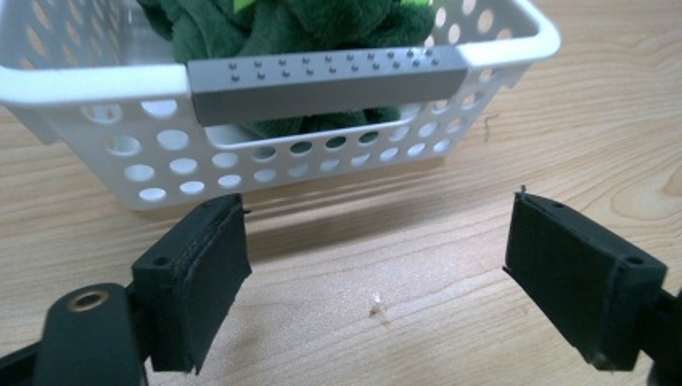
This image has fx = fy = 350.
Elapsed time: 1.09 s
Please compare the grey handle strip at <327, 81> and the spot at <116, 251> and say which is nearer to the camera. the grey handle strip at <327, 81>
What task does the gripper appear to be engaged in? Possibly approaching the basket to grasp it
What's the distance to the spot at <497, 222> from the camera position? roughly 16.8 cm
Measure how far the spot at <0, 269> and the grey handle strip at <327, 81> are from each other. roughly 13.7 cm
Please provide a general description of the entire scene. A white perforated plastic basket with a grey strip on its near rim rests on a light wood-grain surface. Plush dark green fabric with some bright green parts lies inside the basket. Two dark gripper jaws extend into view from the lower left and lower right, with a gap between them.
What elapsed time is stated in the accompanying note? 1.09 s
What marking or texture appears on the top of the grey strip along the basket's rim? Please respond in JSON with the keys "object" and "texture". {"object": "grey strip", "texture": "rows of small raised dots"}
